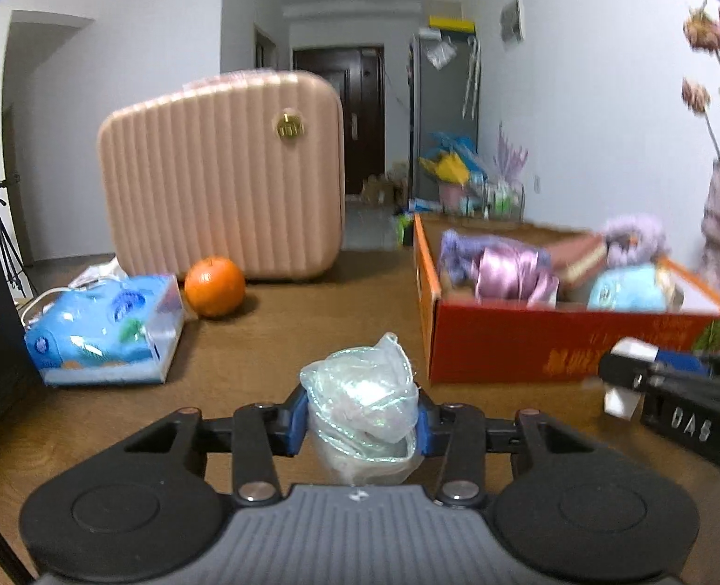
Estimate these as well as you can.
depth reading for the blue tissue pack at (x=106, y=330) (mm): 218
depth reading for the crumpled iridescent plastic bag at (x=362, y=403) (mm): 120
depth reading for the orange at (x=214, y=286) (mm): 315
depth reading for the pink suitcase at (x=222, y=174) (mm): 335
